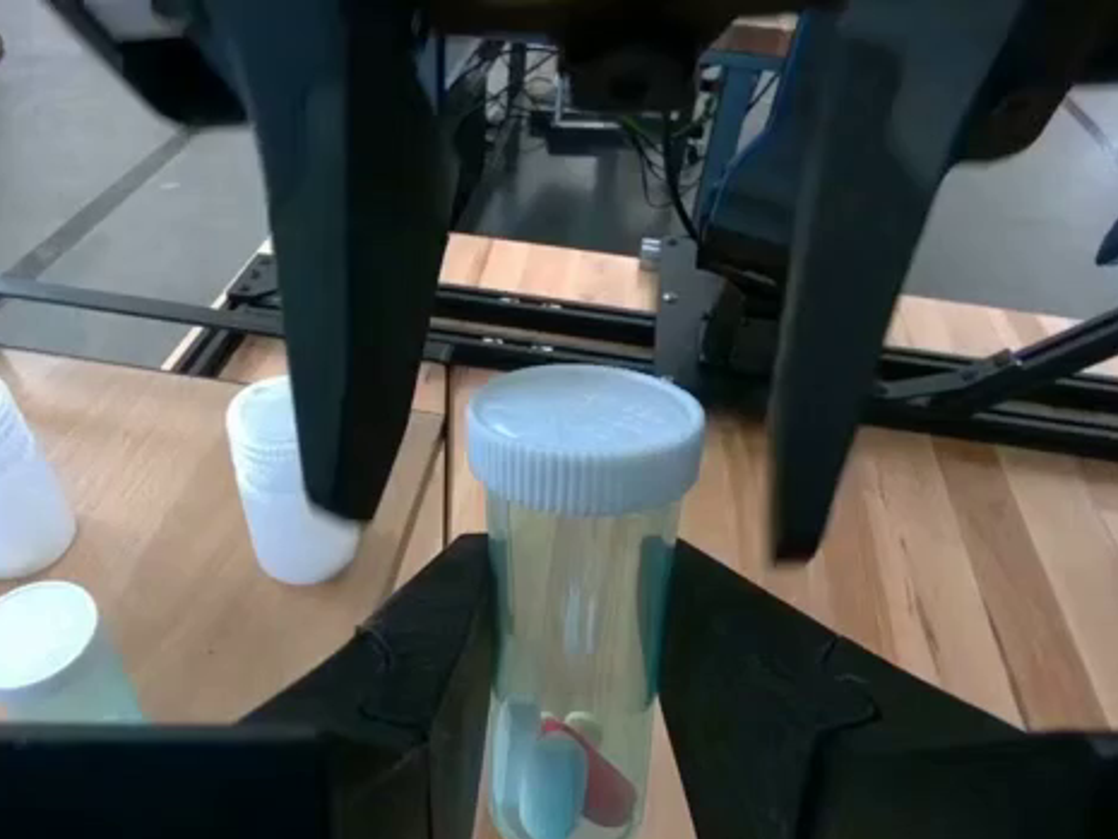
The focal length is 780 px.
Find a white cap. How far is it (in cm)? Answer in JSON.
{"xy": [585, 431], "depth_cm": 8.7}
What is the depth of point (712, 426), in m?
0.534
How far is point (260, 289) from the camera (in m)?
0.591
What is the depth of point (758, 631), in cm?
7.6
